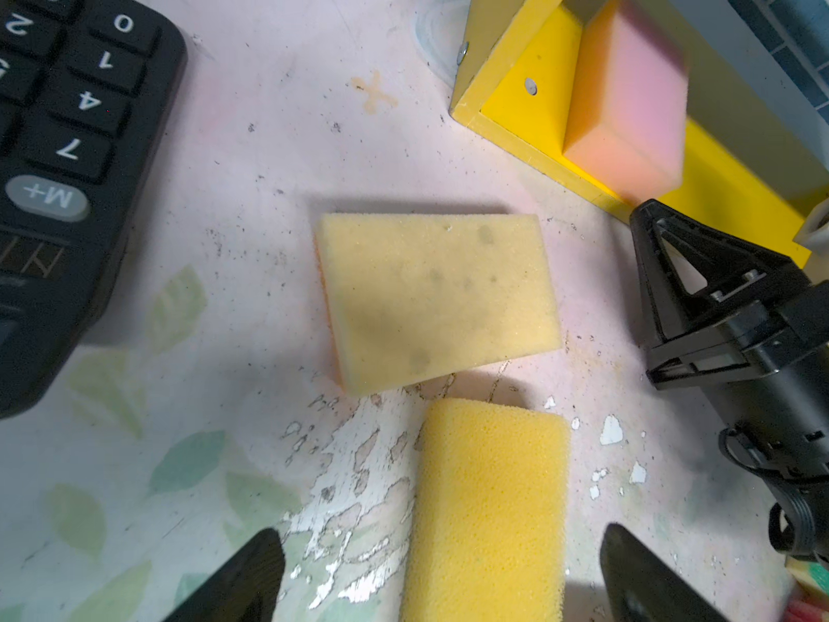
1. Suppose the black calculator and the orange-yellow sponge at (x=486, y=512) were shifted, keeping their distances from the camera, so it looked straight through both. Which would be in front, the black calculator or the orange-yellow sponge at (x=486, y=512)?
The black calculator.
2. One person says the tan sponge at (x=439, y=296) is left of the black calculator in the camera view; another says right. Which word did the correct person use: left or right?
Right.
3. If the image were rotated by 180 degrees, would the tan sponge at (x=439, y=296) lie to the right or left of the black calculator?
Left.
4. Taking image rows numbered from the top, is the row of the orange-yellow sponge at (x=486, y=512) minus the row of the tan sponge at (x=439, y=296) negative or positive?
Positive.
